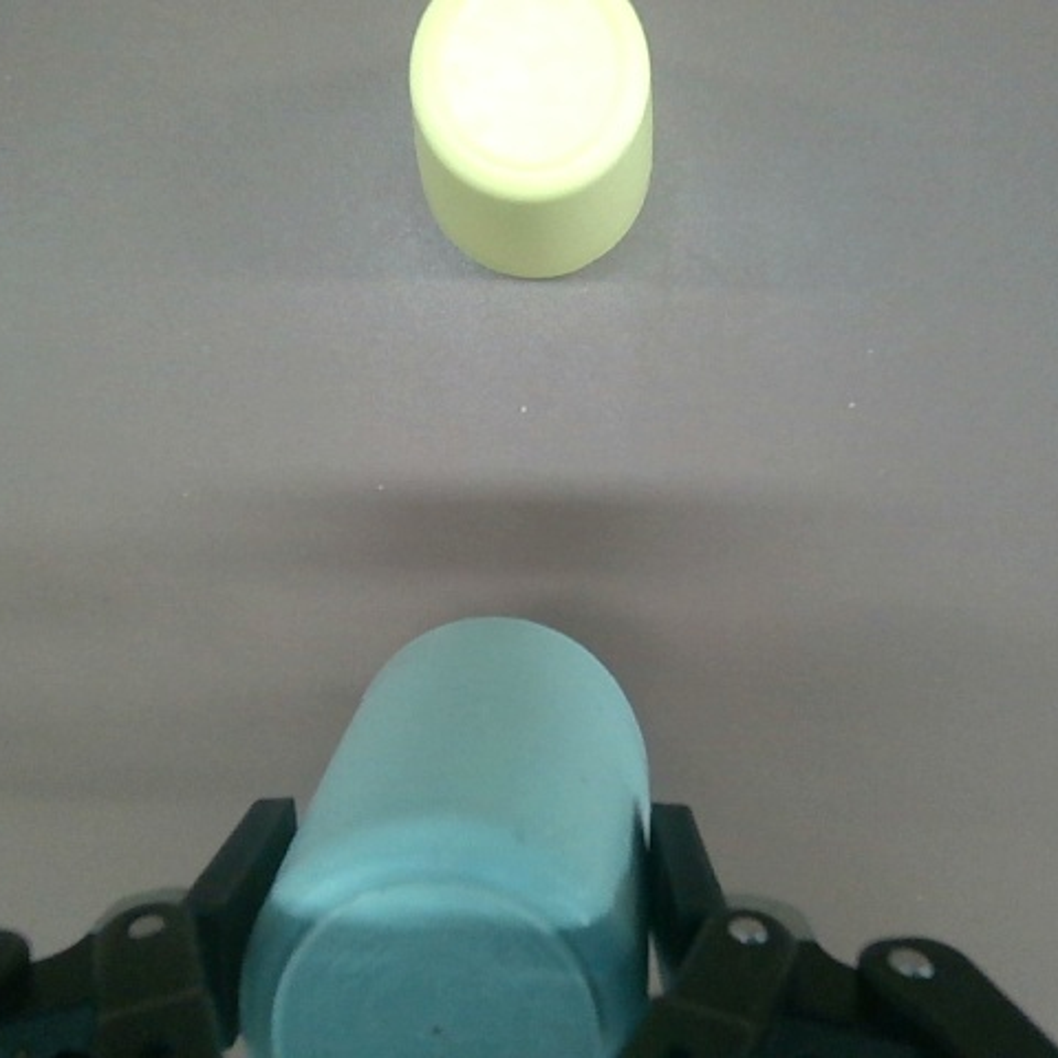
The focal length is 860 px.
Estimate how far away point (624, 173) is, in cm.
22.1
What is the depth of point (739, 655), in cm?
30.5
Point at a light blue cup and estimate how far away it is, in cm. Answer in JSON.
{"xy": [452, 913], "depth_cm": 11.1}
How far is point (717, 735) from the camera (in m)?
0.311
